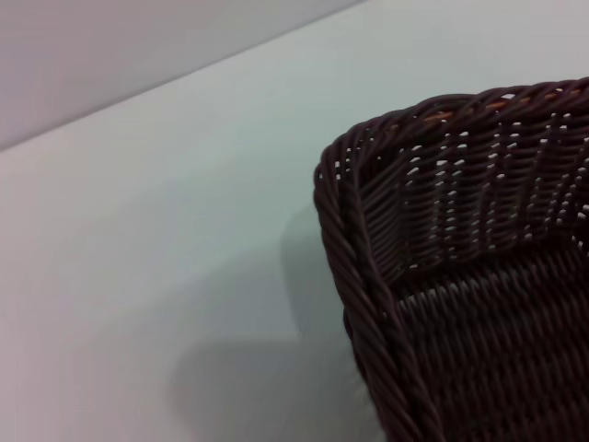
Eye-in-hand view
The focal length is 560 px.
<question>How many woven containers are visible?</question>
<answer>There is one woven container visible.</answer>
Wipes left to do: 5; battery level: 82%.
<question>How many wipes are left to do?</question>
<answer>There are 5 wipes left to do.</answer>
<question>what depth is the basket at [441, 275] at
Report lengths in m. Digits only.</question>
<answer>0.359</answer>
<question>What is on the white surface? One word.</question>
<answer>Basket</answer>
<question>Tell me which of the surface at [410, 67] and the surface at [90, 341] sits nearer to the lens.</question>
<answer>surface at [90, 341]</answer>
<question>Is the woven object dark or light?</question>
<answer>The woven object is dark.</answer>
